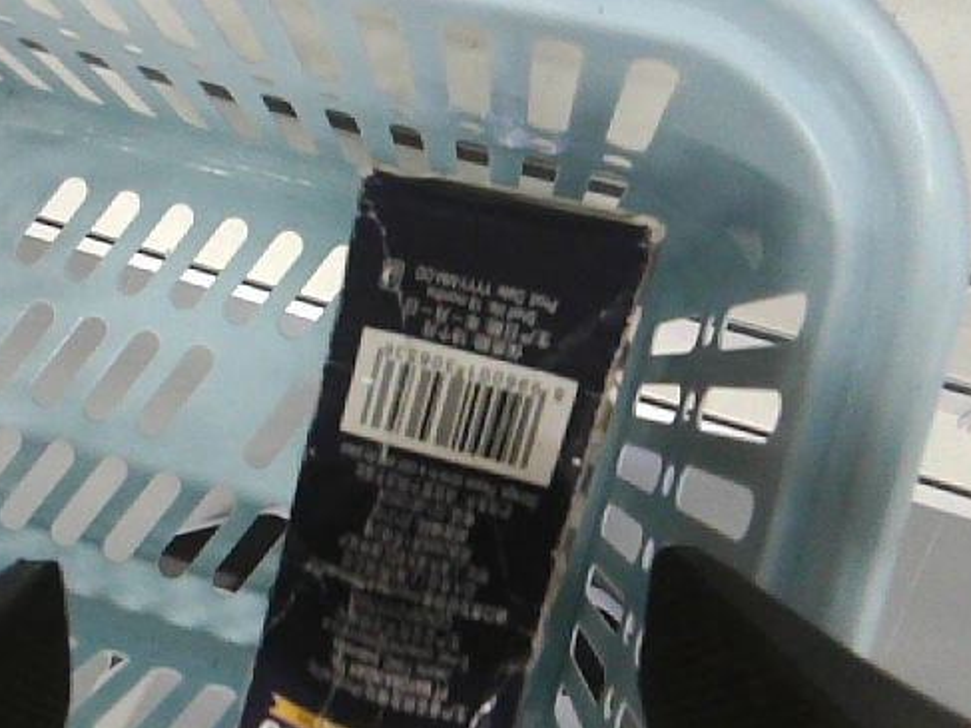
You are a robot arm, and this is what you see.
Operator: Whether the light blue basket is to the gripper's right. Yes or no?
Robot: no
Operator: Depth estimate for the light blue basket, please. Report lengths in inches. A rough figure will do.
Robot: 12 inches
